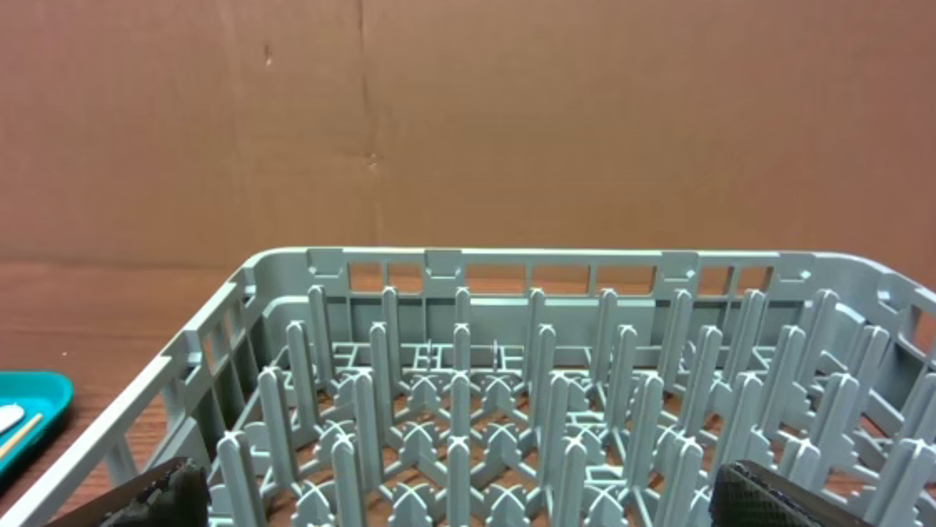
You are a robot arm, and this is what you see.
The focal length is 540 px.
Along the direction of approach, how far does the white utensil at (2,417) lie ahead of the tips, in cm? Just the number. 23.7
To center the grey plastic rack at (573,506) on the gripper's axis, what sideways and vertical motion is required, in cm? right: 5.1, down: 12.0
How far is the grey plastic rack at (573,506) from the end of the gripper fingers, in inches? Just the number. 6.7
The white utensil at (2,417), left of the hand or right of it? left
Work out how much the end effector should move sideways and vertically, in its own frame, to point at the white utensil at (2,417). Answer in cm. left: 32.9, down: 17.2
